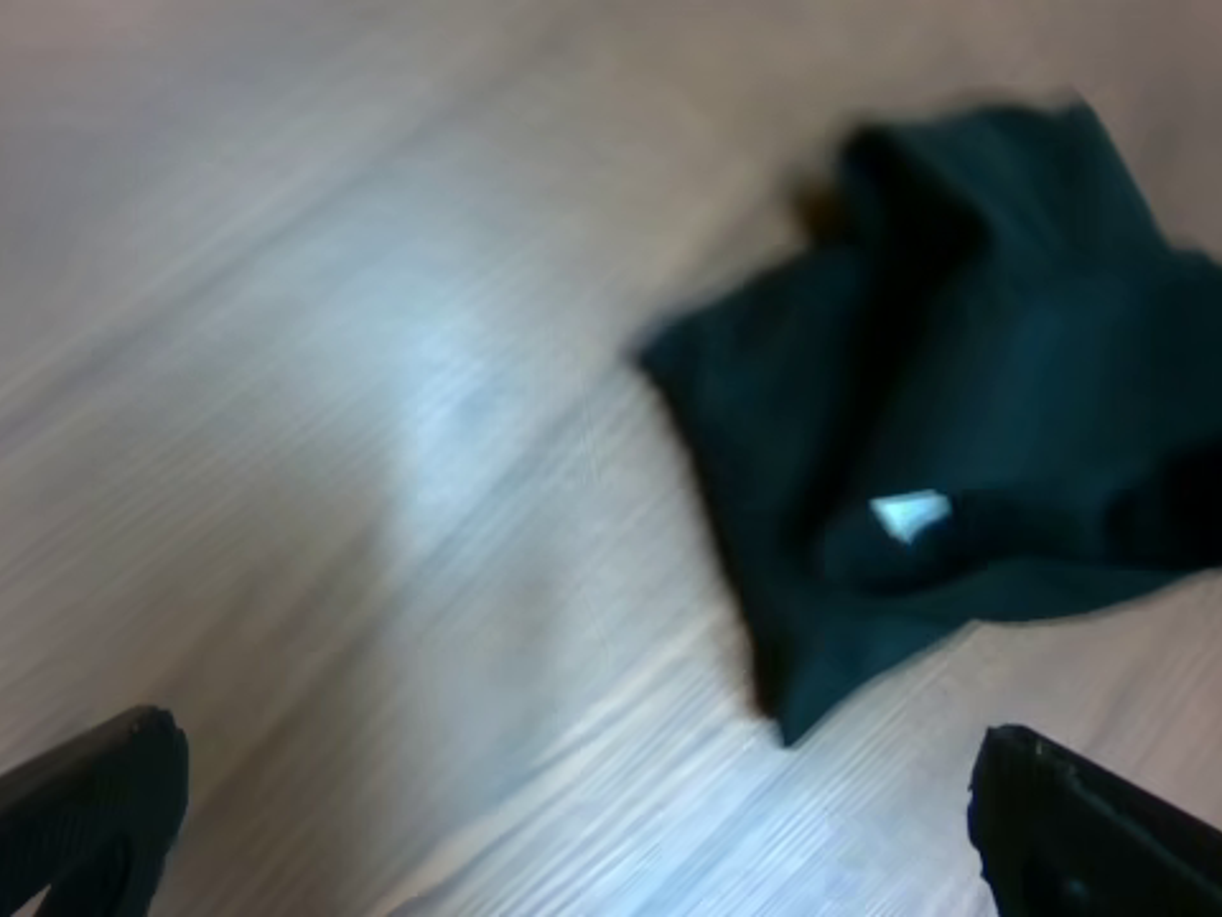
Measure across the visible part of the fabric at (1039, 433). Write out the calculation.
Real size ≈ 17.5 cm
Edges: (928, 123), (1102, 607)
Apparent size = √((1102 - 928)² + (607 - 123)²) = 514 px
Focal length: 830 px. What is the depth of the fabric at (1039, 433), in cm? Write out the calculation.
Depth = focal length × real size / apparent size = 830 × 17.5 / 514 = 28.3 cm
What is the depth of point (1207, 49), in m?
0.401
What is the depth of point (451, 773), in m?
0.305
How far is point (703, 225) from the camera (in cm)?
33.5
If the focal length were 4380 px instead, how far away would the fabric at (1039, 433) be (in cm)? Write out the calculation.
Depth = focal length × real size / apparent size = 4380 × 17.5 / 514 = 149.1 cm
